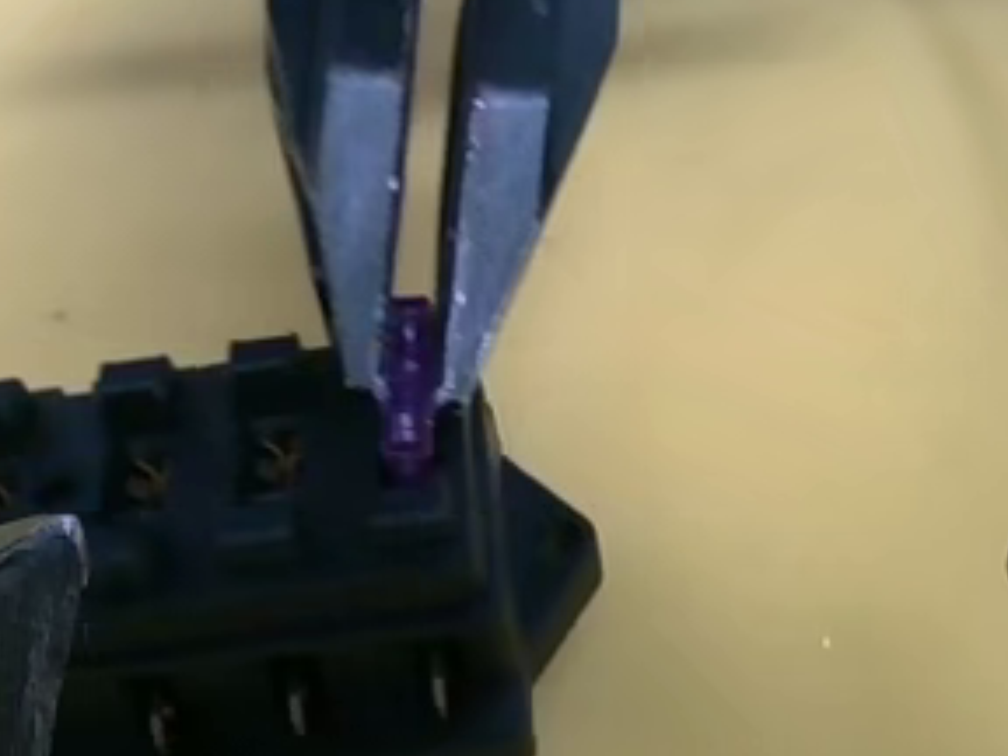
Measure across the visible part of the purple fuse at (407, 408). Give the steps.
Actual span ≈ 1.8 cm
Edge pixels: (403, 478), (415, 300)
Apparent span = sqrt((415 - 403)^2 + (478 - 300)^2) = 178 px
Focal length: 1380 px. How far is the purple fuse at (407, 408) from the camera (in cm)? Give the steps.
Distance from the camera = focal length * actual span / apparent span = 1380 * 1.8 / 178 = 14.0 cm
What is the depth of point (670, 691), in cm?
15.0
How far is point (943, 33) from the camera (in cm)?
22.1
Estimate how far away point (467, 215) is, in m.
0.135
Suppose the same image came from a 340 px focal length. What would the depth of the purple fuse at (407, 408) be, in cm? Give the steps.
Distance from the camera = focal length * actual span / apparent span = 340 * 1.8 / 178 = 3.4 cm
